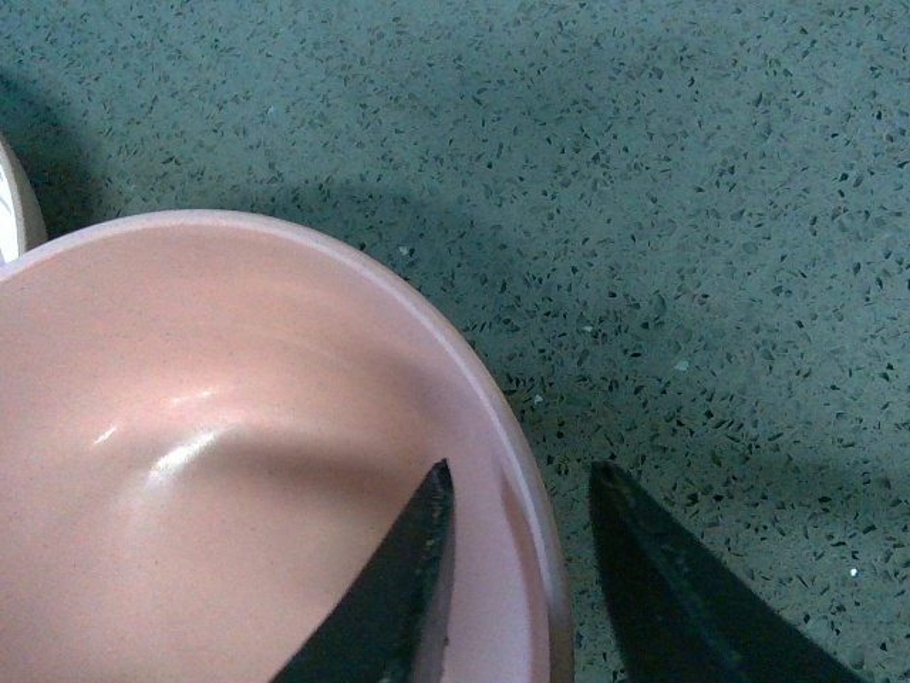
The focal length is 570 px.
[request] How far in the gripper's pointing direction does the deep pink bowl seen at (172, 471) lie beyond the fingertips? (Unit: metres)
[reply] 0.031m
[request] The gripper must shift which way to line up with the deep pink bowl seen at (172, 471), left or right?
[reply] left
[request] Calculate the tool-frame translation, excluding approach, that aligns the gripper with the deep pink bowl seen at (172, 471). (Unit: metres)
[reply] left by 0.079m, down by 0.028m
